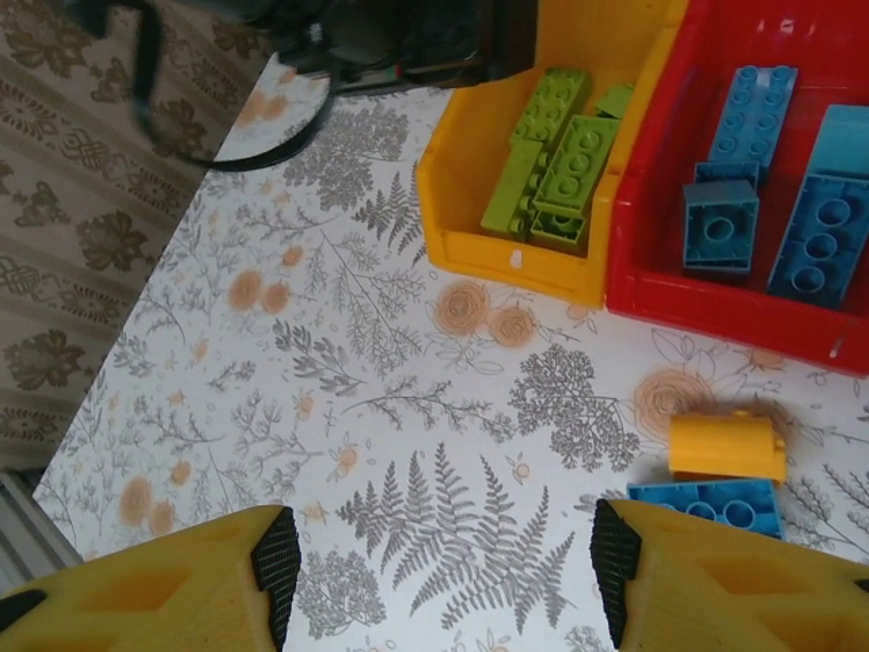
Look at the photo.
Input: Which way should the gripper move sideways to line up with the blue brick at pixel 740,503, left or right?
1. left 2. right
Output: 2.
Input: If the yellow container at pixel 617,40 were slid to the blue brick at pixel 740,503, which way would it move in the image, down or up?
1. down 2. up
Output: 1.
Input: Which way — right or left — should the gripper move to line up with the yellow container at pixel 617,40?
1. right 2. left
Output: 1.
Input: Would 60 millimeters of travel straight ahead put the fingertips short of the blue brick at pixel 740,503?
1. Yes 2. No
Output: 1.
